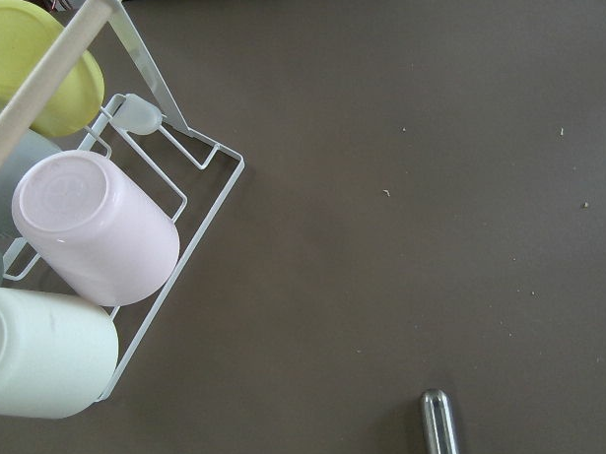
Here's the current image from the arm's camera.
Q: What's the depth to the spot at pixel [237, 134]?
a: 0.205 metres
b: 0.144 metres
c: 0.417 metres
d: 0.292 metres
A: c
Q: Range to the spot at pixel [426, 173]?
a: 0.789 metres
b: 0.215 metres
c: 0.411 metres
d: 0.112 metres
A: c
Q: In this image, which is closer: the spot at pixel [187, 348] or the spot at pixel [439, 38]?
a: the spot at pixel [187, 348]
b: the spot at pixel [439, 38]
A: a
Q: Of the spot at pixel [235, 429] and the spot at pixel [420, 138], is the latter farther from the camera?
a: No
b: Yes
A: b
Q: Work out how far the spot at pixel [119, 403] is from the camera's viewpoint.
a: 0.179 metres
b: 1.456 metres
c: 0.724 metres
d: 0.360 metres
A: d
